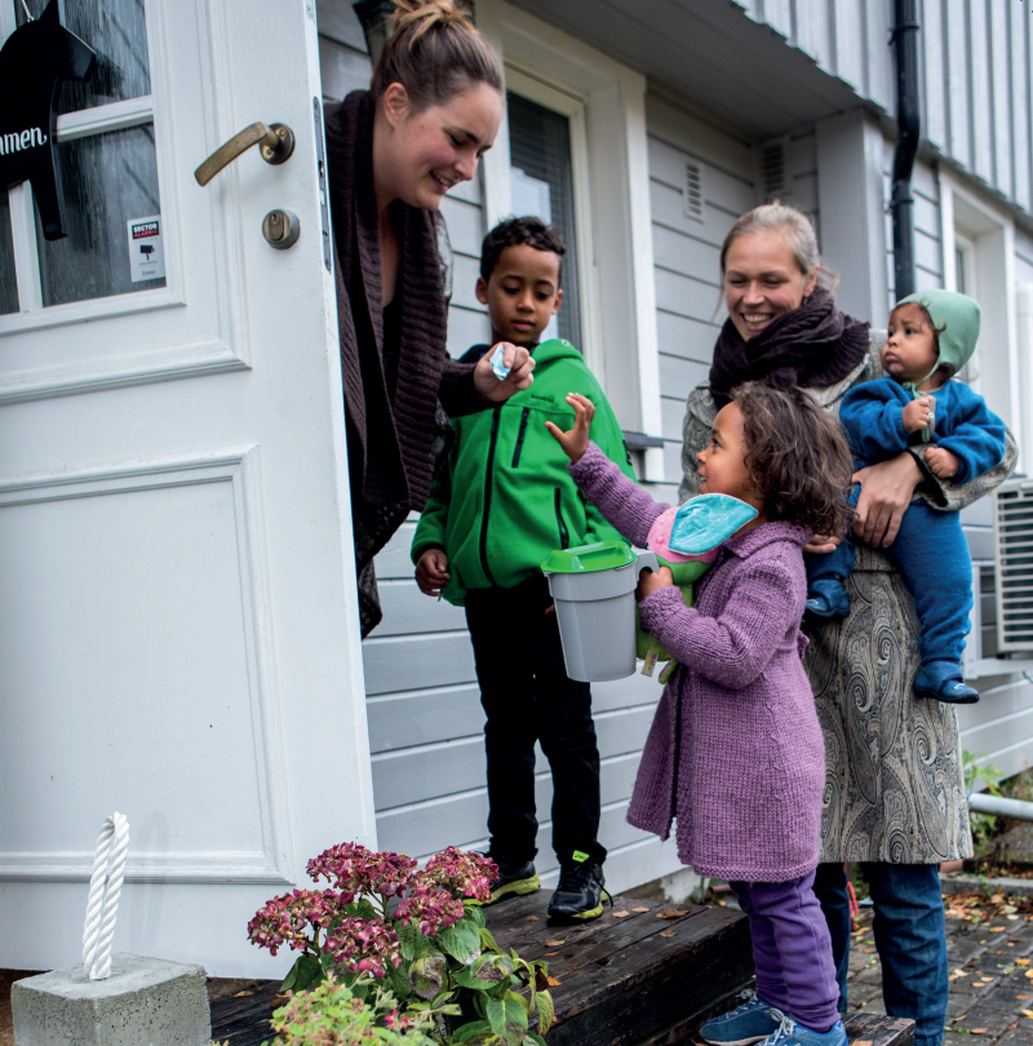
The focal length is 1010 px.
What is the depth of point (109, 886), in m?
1.422
